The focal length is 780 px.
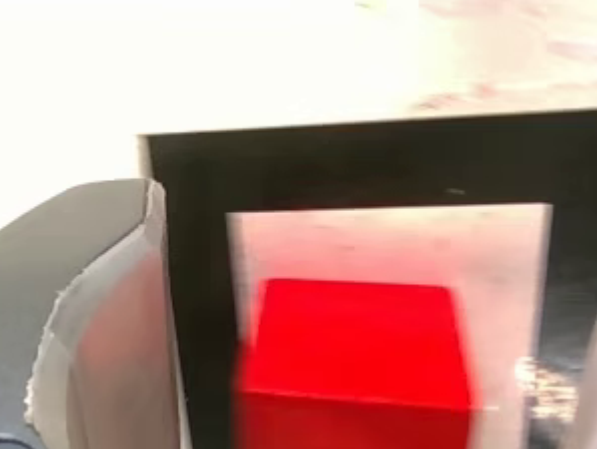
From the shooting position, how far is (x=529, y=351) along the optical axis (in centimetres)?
17.6

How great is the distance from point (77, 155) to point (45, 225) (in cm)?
6.9

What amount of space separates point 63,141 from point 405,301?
0.079 metres

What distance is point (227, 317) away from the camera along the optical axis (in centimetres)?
17.8

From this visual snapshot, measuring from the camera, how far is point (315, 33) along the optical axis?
150 mm

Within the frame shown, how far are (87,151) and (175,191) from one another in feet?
0.068

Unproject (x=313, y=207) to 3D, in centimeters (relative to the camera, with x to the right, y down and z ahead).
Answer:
(0.3, -0.3, 16.5)

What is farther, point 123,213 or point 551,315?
point 551,315

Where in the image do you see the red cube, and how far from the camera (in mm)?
(355,383), 142 mm

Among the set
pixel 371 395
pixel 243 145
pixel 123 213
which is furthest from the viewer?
pixel 243 145

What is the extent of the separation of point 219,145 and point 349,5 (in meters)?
0.037

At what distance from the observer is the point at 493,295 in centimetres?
17.1

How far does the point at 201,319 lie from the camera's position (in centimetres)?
17.8

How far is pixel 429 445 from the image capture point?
141 mm

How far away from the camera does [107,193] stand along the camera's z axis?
0.105m

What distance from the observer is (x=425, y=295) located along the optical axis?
0.168 m

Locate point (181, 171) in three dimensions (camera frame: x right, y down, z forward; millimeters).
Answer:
(-25, -11, 163)
